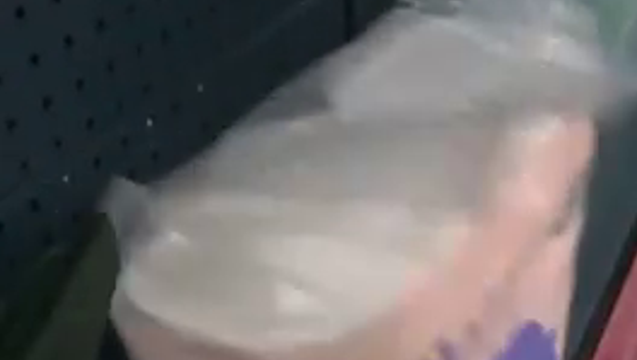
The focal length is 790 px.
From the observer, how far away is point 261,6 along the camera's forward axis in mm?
572

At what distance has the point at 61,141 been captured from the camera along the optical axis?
1.459ft

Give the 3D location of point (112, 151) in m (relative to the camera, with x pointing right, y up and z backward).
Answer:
(-0.119, 0.016, -0.473)

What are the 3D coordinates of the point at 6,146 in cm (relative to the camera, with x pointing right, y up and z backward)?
(-15.9, 1.6, -41.8)

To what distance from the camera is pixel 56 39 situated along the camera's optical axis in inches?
17.10

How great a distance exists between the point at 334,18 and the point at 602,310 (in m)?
0.336

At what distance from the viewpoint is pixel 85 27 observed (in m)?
0.449

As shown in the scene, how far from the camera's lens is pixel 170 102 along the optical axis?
0.505 m

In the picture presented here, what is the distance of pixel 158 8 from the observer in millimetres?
492

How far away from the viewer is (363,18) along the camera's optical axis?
68.0 centimetres

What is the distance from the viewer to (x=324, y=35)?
0.646 metres

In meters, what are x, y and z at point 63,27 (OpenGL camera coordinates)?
(-0.133, 0.079, -0.437)

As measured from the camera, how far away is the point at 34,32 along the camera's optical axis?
1.391 ft
